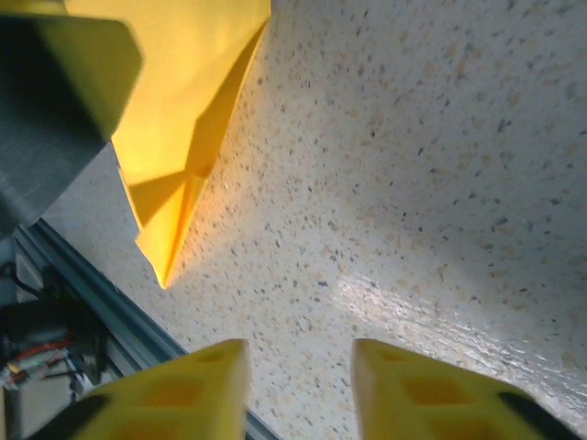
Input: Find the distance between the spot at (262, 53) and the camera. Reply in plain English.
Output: 18.8 centimetres from the camera.
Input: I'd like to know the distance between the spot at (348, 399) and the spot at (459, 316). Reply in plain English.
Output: Estimated: 6.9 centimetres.
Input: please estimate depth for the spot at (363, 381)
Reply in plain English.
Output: It's 6.7 centimetres away.
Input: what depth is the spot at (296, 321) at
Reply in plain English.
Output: Roughly 18.6 centimetres from the viewpoint.
